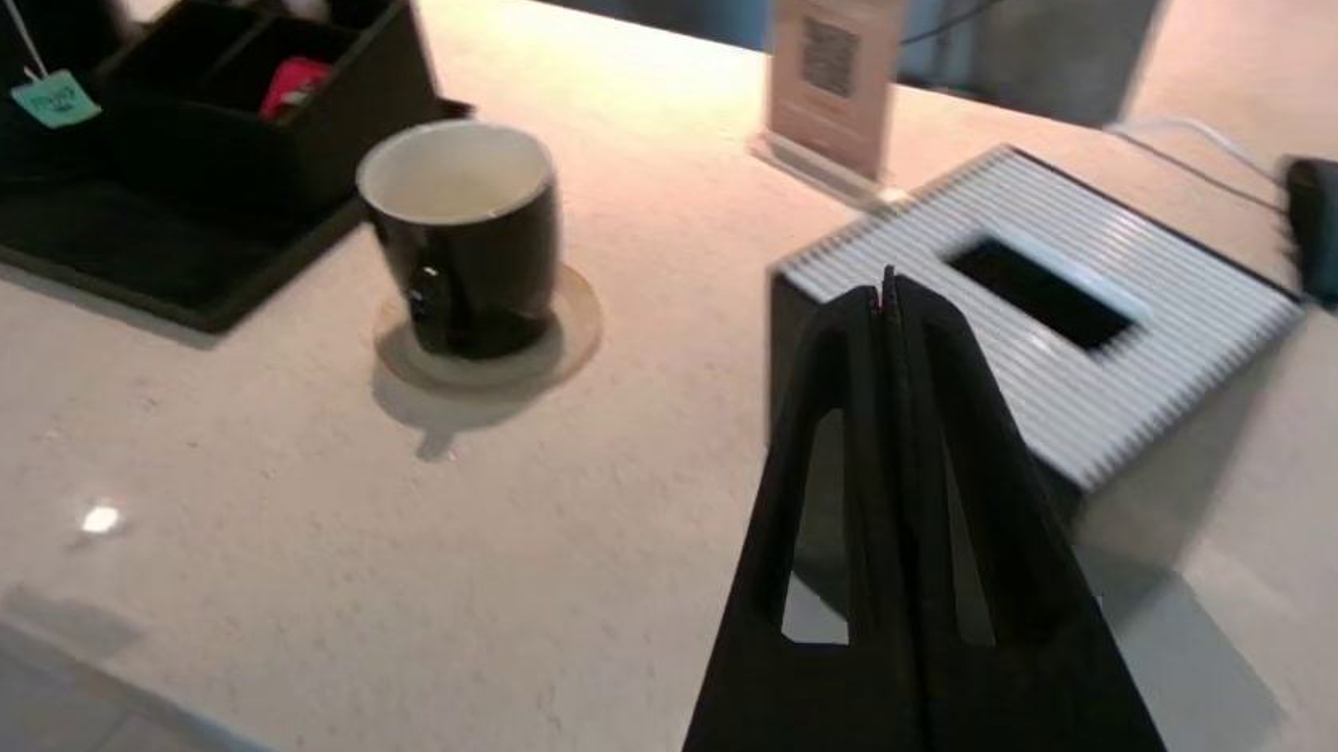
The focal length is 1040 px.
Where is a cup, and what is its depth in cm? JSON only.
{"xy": [454, 178], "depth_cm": 52.9}
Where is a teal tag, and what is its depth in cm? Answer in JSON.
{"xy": [48, 98], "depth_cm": 58.5}
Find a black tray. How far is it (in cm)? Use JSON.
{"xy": [162, 258], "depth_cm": 57.2}
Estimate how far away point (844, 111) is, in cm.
64.4
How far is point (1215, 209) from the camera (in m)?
0.646
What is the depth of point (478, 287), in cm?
49.3
